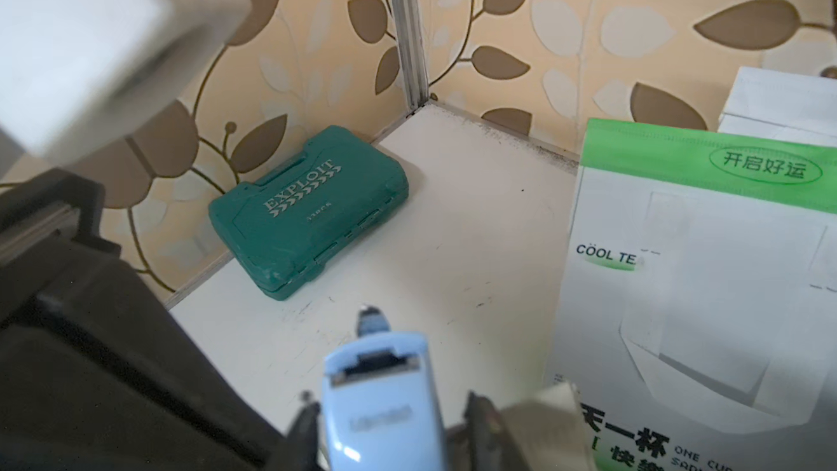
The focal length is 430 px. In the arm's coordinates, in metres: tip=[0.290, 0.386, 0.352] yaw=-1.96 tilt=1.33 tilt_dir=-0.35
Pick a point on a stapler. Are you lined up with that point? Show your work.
Stapler: pixel (388, 446)
Going straight down, the gripper lands at: (390, 429)
Gap right in the picture ~ 0.001 m
Gap up in the picture ~ -0.007 m
Picture right, in the arm's axes = (cos(yaw), sin(yaw)) = (cos(-1.96), sin(-1.96)) = (-0.379, -0.925)
Picture up, in the arm's axes = (-sin(yaw), cos(yaw)) = (0.925, -0.379)
Move = gap right * picture right + gap up * picture up = 0.001 * (-0.379, -0.925) + (-0.007) * (0.925, -0.379) = (-0.007, 0.002) m
Target = tip + move = (0.290, 0.386) + (-0.007, 0.002) = (0.283, 0.388) m
Distance to move = sqrt((-0.007)**2 + 0.002**2) = 0.007 m
Lined up (within 0.02 m)? 0.007 < 0.02, so yes
